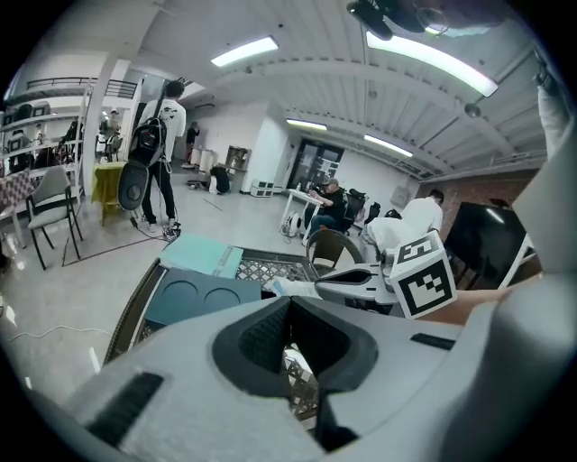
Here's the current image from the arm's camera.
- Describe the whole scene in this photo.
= A gripper with dark jaws is in the foreground, over a table holding teal and dark blue-grey items, with another gripper-like device carrying black-and-white square markers to the right. Behind it is a large white room with strip lights on the ceiling, shelving on the left and a big dark screen on the right. Several people are around the room, some standing and some sitting or leaning.
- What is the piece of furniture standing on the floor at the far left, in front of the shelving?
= It is a chair with a pale back and thin dark legs.
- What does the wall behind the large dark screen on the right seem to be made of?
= It seems to be made of reddish-brown brick.
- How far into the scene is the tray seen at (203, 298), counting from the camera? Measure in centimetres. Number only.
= 25
